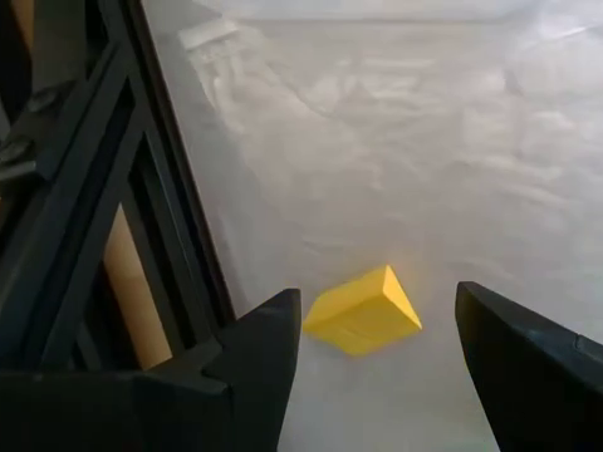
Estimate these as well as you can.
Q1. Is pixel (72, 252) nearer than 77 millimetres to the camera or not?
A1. No

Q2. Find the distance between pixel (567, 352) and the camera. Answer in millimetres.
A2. It's about 62 millimetres away.

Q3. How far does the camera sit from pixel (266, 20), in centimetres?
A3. It's about 14.4 centimetres away.

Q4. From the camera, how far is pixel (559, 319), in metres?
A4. 0.139 metres from the camera.

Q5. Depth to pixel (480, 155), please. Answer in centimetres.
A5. I'd say 13.4 centimetres.

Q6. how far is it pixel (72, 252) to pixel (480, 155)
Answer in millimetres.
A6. Around 126 millimetres, point to point.

